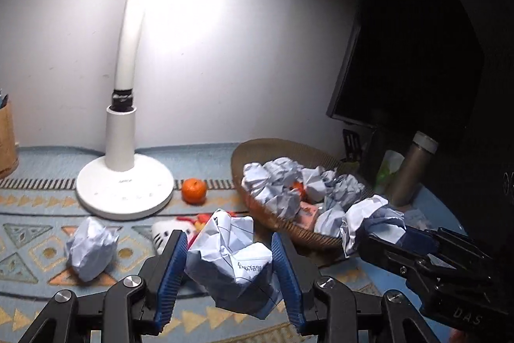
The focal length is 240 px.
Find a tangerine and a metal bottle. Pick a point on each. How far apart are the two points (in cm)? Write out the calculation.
Tangerine: at (194, 191), depth ≈ 35.7 cm
Metal bottle: at (412, 167), depth ≈ 46.0 cm
Offset in the image plane ≈ 50.3 cm
Depth offset = 46.0 − 35.7 = 10.3 cm
Total distance = √(offset in the image plane² + depth offset²) = √(50.3² + 10.3²) = 51.3 cm
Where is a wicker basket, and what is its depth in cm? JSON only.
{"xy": [270, 213], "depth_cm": 28.0}
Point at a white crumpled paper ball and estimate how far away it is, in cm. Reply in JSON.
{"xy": [232, 266], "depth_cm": 9.5}
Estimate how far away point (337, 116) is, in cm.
41.2
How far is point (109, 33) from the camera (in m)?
0.310
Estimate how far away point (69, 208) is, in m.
0.291
